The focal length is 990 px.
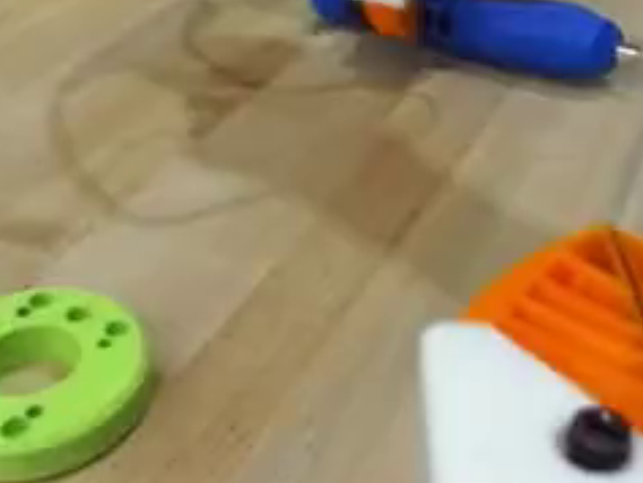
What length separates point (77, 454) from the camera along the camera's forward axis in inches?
14.12

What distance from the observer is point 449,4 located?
60.6cm

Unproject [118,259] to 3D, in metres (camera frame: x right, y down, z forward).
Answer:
(-0.093, 0.008, 0.462)

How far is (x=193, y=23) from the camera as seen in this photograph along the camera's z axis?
672 millimetres

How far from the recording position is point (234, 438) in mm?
375

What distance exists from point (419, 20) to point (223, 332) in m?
0.280

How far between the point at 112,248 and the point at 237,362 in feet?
0.331

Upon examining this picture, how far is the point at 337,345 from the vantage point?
41.3cm

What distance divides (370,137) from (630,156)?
0.470ft

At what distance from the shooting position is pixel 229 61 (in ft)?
2.053

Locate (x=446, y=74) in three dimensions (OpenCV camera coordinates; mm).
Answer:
(78, -104, 607)

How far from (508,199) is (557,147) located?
62 mm

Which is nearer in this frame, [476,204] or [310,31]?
[476,204]

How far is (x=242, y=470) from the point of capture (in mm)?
363

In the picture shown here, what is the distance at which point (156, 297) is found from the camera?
44.0 centimetres

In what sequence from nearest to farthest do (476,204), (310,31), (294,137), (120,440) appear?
(120,440), (476,204), (294,137), (310,31)

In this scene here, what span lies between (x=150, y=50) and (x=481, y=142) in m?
0.230

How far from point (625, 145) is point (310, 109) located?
0.591 feet

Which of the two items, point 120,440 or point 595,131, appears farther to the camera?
point 595,131

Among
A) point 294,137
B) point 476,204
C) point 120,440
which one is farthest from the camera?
point 294,137

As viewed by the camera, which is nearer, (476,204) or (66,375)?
(66,375)

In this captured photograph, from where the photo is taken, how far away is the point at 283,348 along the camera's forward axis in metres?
0.413

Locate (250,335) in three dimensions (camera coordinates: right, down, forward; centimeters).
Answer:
(-2.9, 3.9, 42.0)
